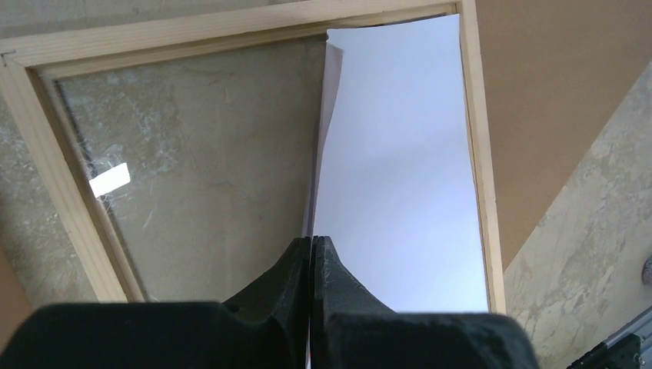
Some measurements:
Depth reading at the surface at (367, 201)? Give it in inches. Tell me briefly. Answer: About 11.3 inches from the camera.
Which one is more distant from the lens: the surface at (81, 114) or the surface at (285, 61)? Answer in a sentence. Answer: It would be the surface at (285, 61).
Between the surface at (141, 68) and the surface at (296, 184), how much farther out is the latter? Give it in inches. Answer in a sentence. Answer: The gap is 2.1 inches.
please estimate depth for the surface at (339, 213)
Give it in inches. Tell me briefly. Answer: Approximately 11.0 inches.
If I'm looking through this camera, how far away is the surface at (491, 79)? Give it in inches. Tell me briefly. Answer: Somewhere near 13.0 inches.
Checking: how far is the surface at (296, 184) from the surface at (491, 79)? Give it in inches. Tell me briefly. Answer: About 8.9 inches, straight-line.
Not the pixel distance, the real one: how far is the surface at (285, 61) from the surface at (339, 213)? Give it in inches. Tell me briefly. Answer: About 5.0 inches apart.
